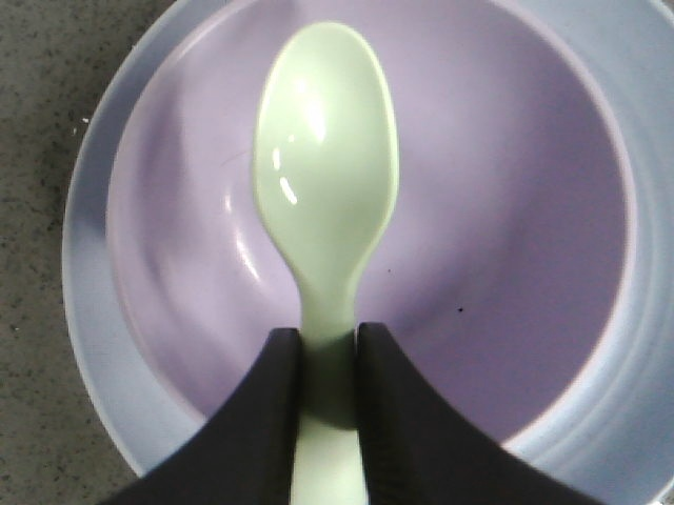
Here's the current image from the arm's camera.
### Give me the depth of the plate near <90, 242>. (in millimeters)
Its depth is about 160 mm.

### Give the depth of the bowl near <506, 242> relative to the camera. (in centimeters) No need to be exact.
Maybe 16 cm.

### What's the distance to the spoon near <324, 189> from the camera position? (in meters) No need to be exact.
It's roughly 0.11 m from the lens.

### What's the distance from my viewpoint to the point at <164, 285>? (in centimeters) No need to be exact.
That's 15 cm.

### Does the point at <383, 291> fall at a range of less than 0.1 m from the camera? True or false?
False.

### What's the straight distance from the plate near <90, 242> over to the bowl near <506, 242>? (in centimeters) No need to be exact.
I get 13 cm.

